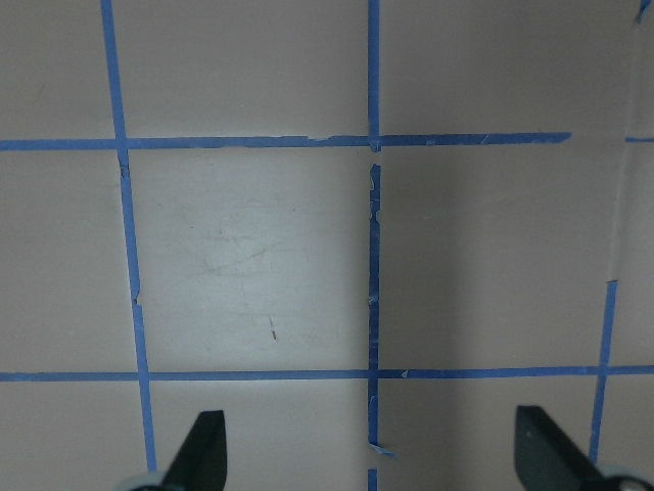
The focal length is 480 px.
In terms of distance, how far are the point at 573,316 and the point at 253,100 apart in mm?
385

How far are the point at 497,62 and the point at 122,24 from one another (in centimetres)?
33.9

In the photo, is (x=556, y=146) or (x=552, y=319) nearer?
(x=556, y=146)

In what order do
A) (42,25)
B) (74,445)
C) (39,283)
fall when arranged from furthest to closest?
(74,445), (39,283), (42,25)

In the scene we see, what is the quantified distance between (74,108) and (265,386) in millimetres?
330

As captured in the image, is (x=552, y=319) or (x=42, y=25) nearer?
(x=42, y=25)

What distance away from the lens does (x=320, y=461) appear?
529 mm

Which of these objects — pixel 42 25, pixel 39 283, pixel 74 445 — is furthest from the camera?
pixel 74 445

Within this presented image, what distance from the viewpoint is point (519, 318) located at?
49.2cm

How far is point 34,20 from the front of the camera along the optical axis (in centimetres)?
42.4

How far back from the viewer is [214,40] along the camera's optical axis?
42.9 centimetres

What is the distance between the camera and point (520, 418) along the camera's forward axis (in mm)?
136

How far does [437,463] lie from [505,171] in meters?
0.326

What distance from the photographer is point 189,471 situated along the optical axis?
11.1 centimetres

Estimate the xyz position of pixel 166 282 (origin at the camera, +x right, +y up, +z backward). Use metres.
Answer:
(-0.171, -0.038, -0.483)

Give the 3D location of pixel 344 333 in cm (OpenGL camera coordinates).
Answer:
(1.0, -9.2, -49.6)

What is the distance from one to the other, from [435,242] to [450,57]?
17.3 cm

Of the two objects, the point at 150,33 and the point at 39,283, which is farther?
the point at 39,283

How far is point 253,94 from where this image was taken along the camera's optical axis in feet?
1.445

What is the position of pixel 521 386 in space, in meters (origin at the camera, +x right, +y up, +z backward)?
(0.198, -0.150, -0.509)

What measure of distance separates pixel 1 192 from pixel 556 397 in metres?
0.602

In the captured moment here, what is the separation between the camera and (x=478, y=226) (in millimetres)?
470

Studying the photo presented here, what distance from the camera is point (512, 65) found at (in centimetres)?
43.5
